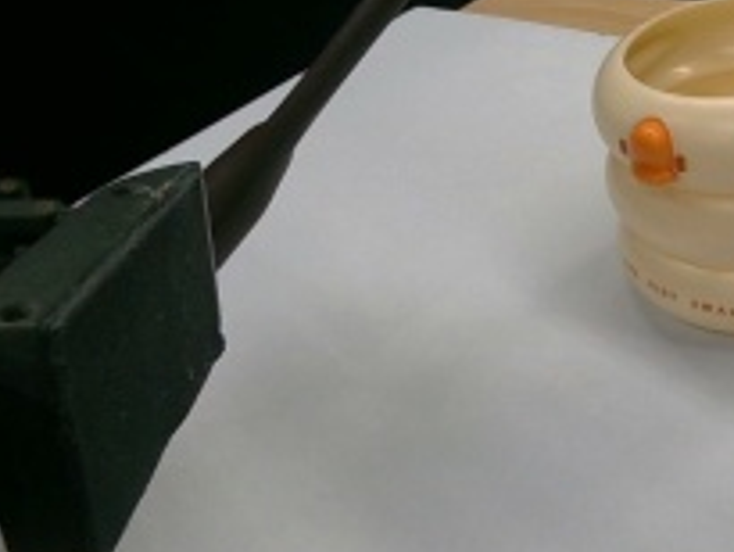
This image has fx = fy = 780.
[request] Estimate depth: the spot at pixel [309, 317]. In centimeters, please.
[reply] About 37.6 cm
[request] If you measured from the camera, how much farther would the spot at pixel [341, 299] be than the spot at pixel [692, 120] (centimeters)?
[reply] About 15.0 cm
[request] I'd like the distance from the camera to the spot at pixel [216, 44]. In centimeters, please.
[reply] About 124.6 cm
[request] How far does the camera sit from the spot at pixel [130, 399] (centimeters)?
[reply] About 8.2 cm
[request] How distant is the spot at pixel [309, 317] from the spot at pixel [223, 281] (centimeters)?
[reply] About 7.1 cm
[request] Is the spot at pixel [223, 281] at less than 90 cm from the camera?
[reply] Yes
